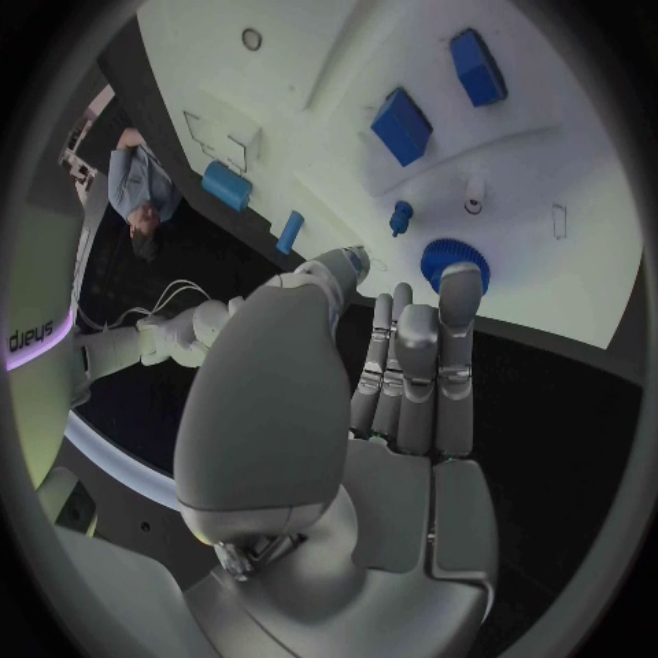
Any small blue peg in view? yes
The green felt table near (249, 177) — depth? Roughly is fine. no green felt table visible
